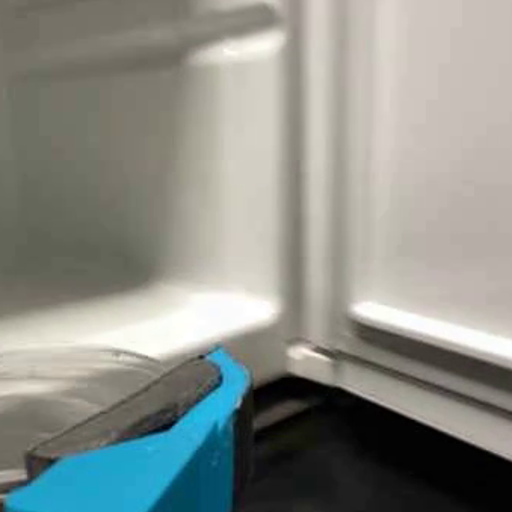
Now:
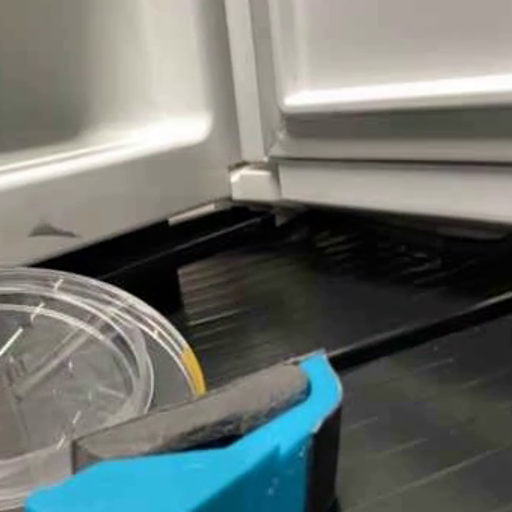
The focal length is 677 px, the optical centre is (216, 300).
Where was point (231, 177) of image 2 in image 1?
[289, 351]
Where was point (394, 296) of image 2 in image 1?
[442, 508]
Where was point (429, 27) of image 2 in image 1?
[502, 291]
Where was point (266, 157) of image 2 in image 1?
[327, 345]
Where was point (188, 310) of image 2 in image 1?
hidden
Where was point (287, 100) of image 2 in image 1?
[356, 308]
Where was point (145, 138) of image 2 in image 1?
[215, 310]
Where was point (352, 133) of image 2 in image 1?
[417, 355]
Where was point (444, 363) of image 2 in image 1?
out of view
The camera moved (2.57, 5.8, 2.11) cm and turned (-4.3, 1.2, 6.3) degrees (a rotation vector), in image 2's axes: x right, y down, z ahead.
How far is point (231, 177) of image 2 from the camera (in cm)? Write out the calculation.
Same point in image 1: (289, 351)
Lens distortion: small
Without the rotation = (289, 351) rotated by (4.3, -1.2, -6.3) degrees = (277, 293)
Parallax in y = 293 - 177 = 116 px
Pixels from centre = 293 - 300 = -7 px
Depth = (focal length * move down - pixels from centre * move ahead) / parallax = (677 * 5.8 - (-7) * 2.11) / 116 = (3926.6 - (-14.77)) / 116 = 3941.37 / 116 = 34.0 cm
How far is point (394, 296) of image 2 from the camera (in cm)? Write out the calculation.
Same point in image 1: (442, 508)
Lens distortion: small
Without the rotation = (442, 508) rotated by (4.3, -1.2, -6.3) degrees = (440, 428)
Parallax in y = 428 - 296 = 132 px
Pixels from centre = 428 - 300 = 128 px
Depth = (focal length * move down - pixels from centre * move ahead) / parallax = (677 * 5.8 - 128 * 2.11) / 132 = (3926.6 - 270.08) / 132 = 3656.52 / 132 = 27.7 cm
